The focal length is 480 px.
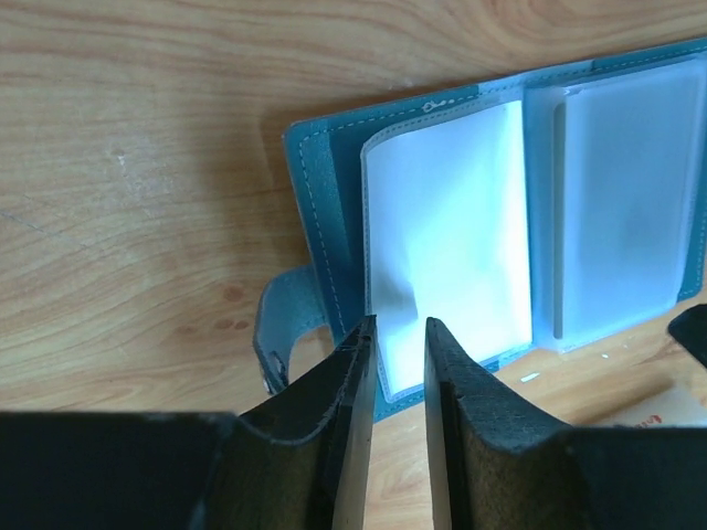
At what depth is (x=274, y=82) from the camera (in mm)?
132

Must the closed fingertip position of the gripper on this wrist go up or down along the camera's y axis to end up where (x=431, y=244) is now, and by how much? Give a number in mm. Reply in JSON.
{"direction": "up", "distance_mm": 25}

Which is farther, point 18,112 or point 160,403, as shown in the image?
point 160,403

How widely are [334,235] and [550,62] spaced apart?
0.286ft

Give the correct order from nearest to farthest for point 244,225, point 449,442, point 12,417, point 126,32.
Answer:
1. point 12,417
2. point 449,442
3. point 126,32
4. point 244,225

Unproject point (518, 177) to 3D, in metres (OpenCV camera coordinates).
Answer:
(0.054, -0.028, 0.150)

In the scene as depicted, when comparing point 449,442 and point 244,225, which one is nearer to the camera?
point 449,442

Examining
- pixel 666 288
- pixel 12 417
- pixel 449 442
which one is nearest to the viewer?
pixel 12 417

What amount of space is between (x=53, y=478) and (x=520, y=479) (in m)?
0.035

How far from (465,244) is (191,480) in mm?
131

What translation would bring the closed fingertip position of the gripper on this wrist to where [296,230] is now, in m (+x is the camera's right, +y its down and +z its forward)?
(-0.032, -0.030, 0.001)

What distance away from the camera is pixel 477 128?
0.139 m

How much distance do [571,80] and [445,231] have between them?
5.9 centimetres

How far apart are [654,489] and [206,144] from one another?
0.428 ft

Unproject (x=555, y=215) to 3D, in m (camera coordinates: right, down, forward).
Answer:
(0.066, -0.016, 0.151)

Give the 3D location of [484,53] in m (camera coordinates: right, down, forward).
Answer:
(0.039, -0.063, 0.140)

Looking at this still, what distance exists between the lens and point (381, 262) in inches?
5.66

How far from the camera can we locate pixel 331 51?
0.132 meters

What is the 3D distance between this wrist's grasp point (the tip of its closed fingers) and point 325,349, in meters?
0.034

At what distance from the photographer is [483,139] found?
141 millimetres

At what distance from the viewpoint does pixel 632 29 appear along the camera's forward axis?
0.478 ft

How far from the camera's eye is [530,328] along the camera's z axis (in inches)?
6.97

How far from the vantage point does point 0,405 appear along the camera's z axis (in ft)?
0.499

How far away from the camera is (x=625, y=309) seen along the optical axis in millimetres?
173

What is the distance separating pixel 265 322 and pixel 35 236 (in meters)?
0.064

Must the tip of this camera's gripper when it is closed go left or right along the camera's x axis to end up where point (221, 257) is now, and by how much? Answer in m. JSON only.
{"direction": "left", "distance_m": 0.054}

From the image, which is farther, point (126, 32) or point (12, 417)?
point (126, 32)
